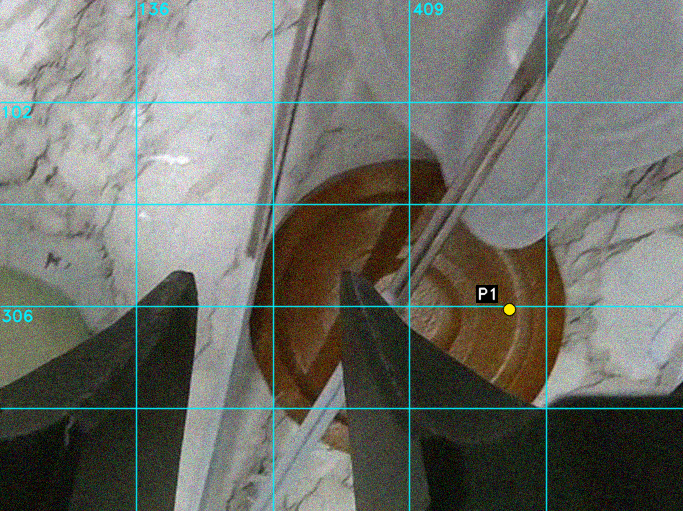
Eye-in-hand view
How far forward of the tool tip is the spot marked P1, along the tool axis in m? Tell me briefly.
0.037 metres forward.

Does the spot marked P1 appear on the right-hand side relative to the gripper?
Yes

